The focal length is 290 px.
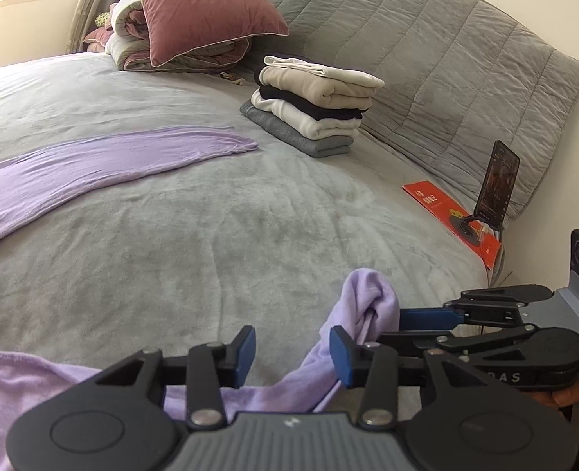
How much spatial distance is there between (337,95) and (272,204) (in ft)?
1.003

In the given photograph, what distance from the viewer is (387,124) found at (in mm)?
756

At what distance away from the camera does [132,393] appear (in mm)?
60

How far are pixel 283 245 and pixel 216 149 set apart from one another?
20.2cm

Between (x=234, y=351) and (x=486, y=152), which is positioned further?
(x=486, y=152)

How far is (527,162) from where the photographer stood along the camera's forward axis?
545 mm

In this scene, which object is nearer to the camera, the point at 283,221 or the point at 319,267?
the point at 319,267

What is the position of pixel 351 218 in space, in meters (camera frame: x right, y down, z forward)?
(0.076, -0.021, 0.354)

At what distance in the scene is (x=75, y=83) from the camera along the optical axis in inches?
19.87

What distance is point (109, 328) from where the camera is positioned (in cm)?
14.0

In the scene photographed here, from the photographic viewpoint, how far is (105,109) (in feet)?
1.317

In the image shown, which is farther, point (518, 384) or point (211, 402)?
point (518, 384)

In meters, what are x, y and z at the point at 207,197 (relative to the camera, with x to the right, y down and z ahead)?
(-0.080, -0.039, 0.280)

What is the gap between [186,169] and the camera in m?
0.318

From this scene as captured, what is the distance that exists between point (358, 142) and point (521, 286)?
569 millimetres

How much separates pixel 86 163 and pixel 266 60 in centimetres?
41.9

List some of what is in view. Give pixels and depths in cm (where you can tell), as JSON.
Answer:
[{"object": "red booklet", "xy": [443, 210], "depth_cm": 54.3}, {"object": "lilac garment", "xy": [356, 311]}, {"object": "phone", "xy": [497, 182], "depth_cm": 44.1}, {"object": "quilted grey headboard", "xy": [451, 65], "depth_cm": 63.2}]

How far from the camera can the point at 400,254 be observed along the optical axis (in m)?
0.322
